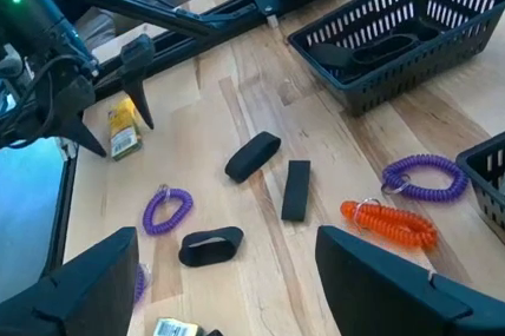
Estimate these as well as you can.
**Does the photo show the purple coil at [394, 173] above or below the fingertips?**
above

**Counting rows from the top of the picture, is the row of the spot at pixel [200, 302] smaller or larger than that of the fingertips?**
larger

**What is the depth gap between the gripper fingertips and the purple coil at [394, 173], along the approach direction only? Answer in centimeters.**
approx. 19cm

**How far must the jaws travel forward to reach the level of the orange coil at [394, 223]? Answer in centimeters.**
approx. 15cm

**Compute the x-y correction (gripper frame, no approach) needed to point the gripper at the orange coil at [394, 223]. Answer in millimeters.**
132mm to the right, 76mm down

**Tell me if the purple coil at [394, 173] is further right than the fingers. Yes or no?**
yes

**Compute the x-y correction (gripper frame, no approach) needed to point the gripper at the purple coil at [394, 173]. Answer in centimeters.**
14cm to the right, 5cm down

